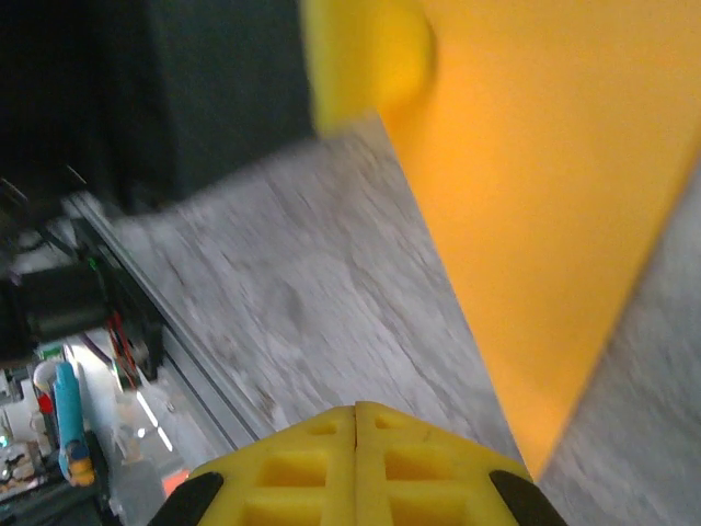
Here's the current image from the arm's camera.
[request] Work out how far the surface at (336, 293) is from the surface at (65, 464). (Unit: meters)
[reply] 0.704m
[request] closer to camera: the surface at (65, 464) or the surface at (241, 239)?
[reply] The surface at (241, 239)
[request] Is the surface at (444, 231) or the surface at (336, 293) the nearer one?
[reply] The surface at (444, 231)
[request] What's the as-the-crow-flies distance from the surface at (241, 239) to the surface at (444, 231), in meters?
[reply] 0.115m
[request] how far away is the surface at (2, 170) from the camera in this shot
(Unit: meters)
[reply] 0.082m
